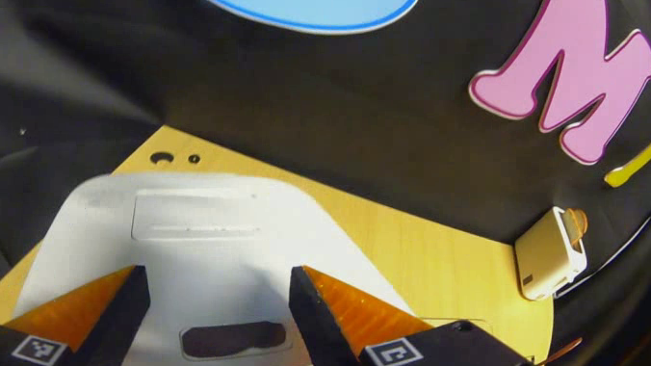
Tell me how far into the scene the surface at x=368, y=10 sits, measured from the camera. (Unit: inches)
11.3 inches from the camera.

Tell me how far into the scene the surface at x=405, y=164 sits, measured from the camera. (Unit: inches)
19.9 inches from the camera.

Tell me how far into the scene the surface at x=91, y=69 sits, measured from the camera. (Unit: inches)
14.8 inches from the camera.

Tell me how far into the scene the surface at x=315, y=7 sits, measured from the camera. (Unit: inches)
11.3 inches from the camera.

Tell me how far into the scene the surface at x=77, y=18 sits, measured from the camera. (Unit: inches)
11.1 inches from the camera.

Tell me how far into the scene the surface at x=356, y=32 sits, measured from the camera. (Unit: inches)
12.2 inches from the camera.

